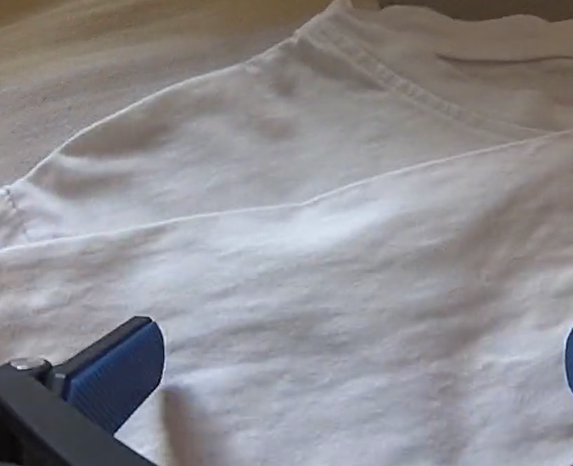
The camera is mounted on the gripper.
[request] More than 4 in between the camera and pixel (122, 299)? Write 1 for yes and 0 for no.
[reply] 1
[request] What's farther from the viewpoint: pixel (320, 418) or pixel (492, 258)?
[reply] pixel (492, 258)
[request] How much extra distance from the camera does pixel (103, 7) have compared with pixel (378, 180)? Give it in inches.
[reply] 2.1 in
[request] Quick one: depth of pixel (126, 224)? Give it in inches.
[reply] 7.4 in
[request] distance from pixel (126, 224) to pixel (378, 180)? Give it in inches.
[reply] 3.1 in
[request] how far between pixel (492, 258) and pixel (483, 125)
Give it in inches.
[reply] 2.1 in
